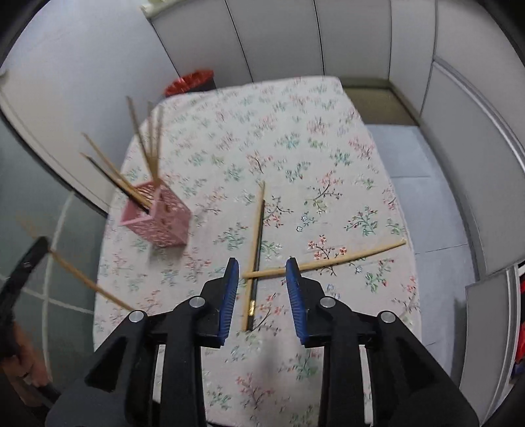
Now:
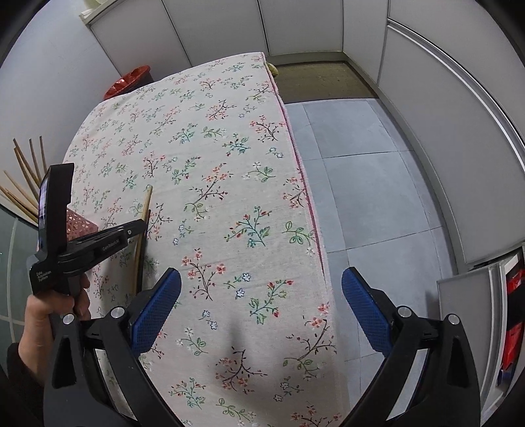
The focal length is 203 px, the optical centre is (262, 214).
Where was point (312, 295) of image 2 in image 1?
[406, 269]
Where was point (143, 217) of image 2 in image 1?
[259, 207]
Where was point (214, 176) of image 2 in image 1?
[327, 180]
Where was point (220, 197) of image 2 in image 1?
[337, 197]
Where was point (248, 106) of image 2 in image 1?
[343, 127]
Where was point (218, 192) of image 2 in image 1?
[334, 193]
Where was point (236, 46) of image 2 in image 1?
[295, 63]
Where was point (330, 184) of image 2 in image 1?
hidden
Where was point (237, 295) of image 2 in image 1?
[356, 270]
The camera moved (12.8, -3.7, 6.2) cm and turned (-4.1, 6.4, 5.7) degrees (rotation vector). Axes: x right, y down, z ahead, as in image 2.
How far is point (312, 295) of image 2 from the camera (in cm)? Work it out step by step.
Same point in image 1: (406, 269)
Lens distortion: too large to triangulate
Depth ~ 17.8 cm
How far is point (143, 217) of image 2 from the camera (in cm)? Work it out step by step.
Same point in image 1: (259, 207)
Lens distortion: too large to triangulate
Depth ~ 25.6 cm
